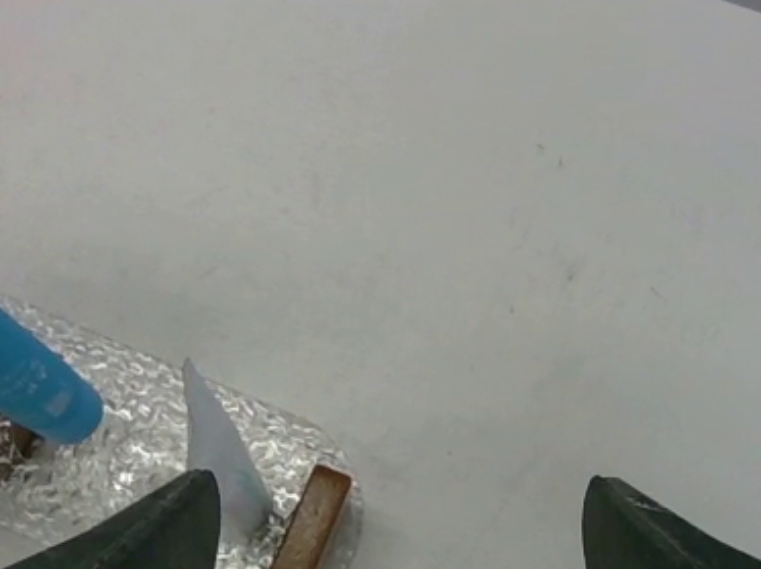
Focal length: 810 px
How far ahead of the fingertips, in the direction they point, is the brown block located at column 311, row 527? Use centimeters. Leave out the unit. 10.5
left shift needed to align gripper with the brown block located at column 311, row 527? Yep
